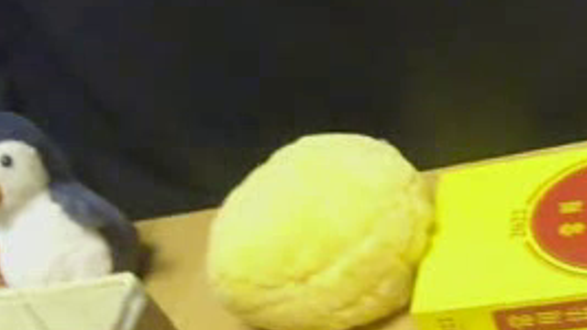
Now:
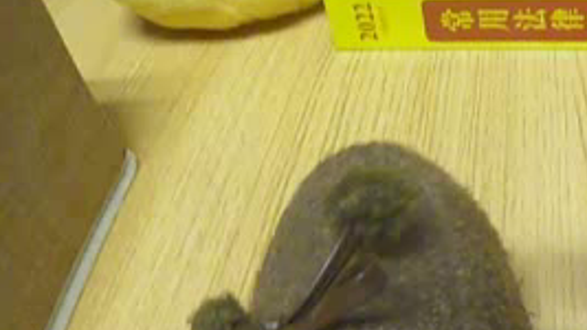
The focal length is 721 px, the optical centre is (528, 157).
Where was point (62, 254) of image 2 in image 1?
out of view
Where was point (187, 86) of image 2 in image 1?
out of view
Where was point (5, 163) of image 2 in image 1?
out of view
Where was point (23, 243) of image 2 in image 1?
out of view
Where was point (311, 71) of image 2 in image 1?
out of view
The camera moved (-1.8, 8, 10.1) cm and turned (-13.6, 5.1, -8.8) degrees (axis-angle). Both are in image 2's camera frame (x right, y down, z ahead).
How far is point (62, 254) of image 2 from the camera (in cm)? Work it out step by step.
Match in image 1: out of view, so can't triangulate
Depth ≈ 24.0 cm
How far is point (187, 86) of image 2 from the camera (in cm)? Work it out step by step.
Match in image 1: out of view, so can't triangulate
Depth ≈ 35.1 cm
